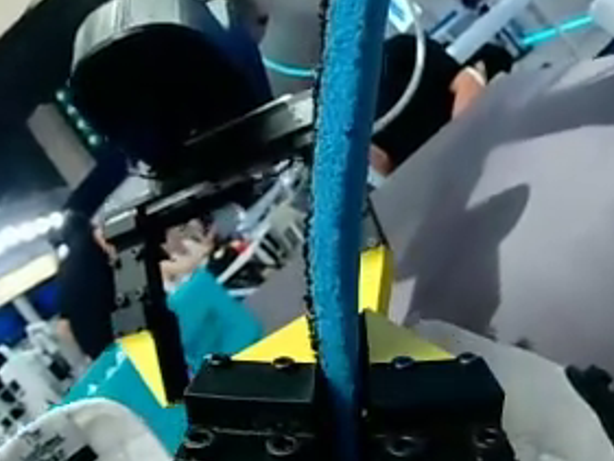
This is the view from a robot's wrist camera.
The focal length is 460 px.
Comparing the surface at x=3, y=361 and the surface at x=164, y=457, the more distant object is the surface at x=3, y=361.
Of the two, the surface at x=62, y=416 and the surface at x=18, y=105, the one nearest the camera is the surface at x=62, y=416.
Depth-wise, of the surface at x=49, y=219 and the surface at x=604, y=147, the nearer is the surface at x=604, y=147.
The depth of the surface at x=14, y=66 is 5.16 m.
